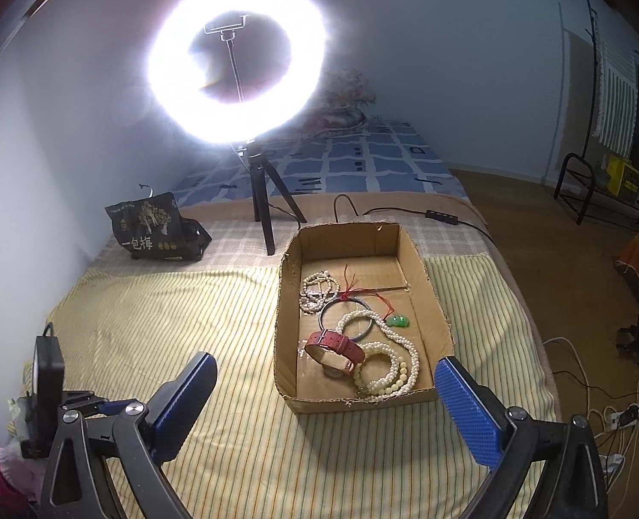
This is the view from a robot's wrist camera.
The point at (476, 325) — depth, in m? 0.303 m
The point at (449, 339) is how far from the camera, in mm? 234 mm
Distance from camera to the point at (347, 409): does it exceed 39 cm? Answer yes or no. no
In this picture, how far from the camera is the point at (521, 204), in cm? 120.7 cm
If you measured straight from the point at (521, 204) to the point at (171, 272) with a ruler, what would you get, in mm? 1702 mm
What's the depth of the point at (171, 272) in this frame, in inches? 18.3 in
